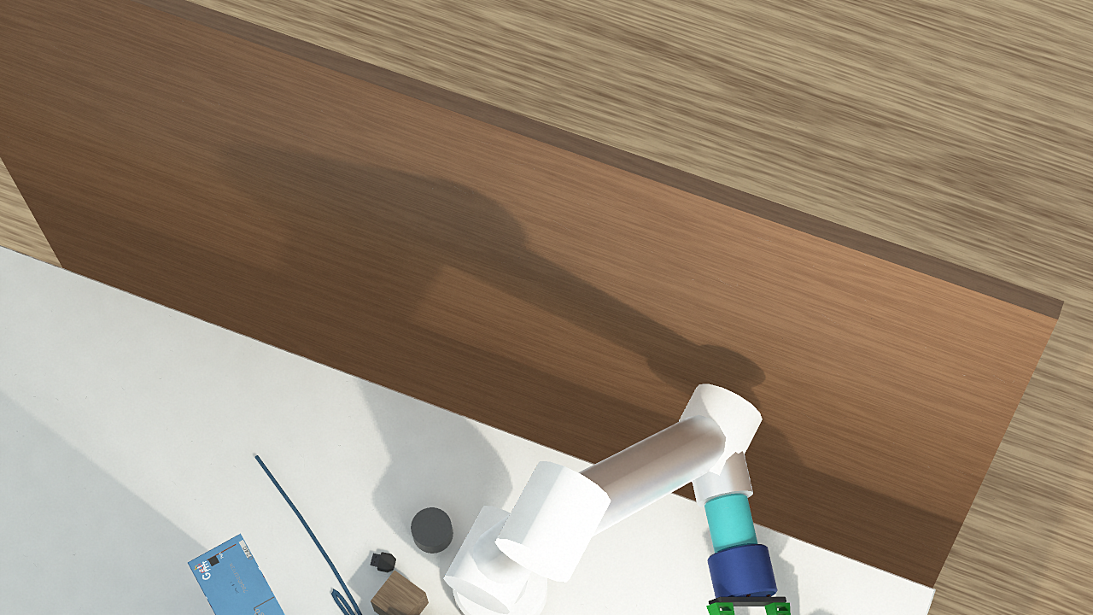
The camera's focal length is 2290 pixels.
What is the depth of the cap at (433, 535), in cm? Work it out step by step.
Actual size ≈ 5.1 cm
Edges: (425, 508), (438, 551)
Size in the image = sqrt((438 - 425)^2 + (551 - 508)^2) = 45 px
Depth = focal length * actual size / size in the image = 2290 * 5.1 / 45 = 259.5 cm
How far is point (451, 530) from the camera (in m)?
2.563
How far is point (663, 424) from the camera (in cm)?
284.1
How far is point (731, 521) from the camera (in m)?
2.441
